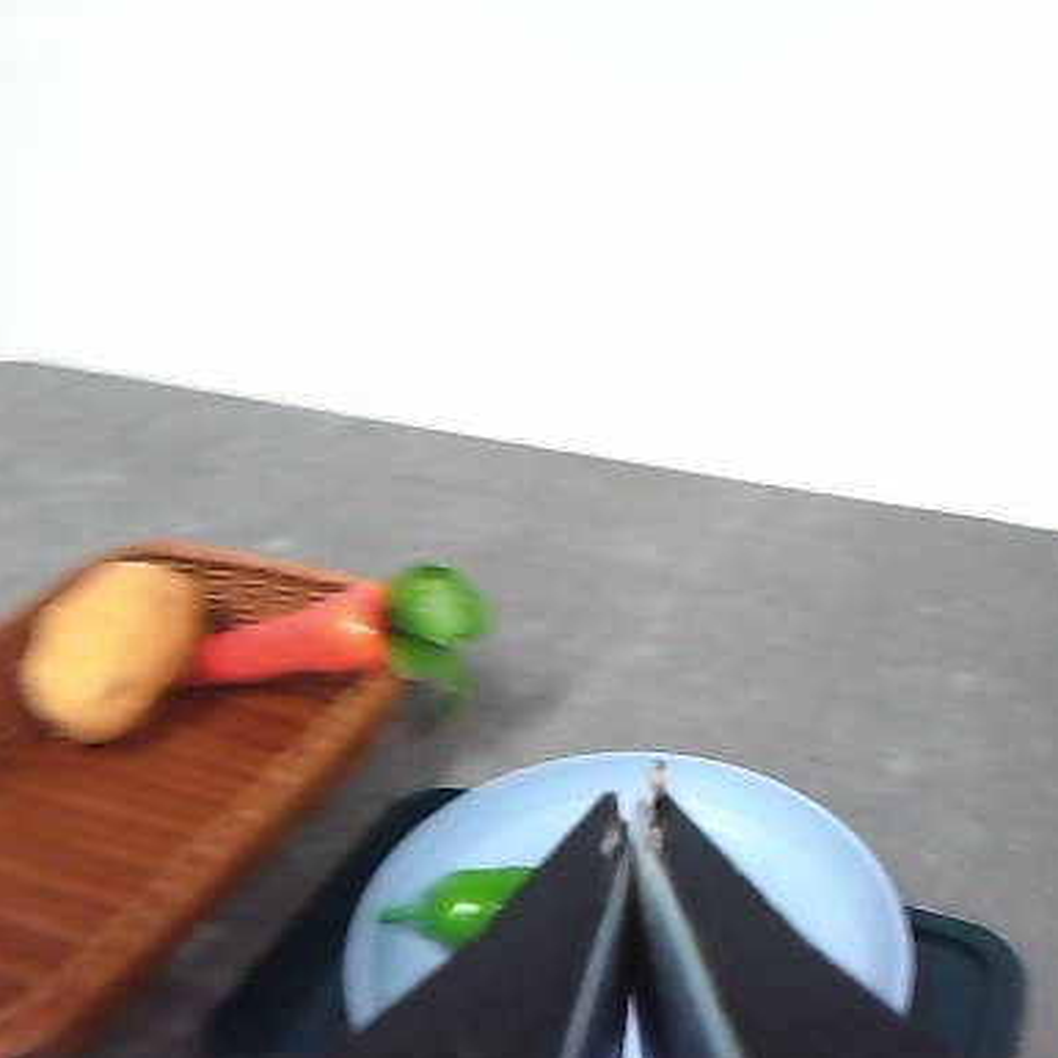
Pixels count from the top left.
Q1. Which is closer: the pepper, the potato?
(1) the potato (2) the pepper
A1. 2

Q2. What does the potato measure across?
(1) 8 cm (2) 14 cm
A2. 1

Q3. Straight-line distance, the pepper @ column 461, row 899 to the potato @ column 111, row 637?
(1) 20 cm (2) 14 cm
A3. 1

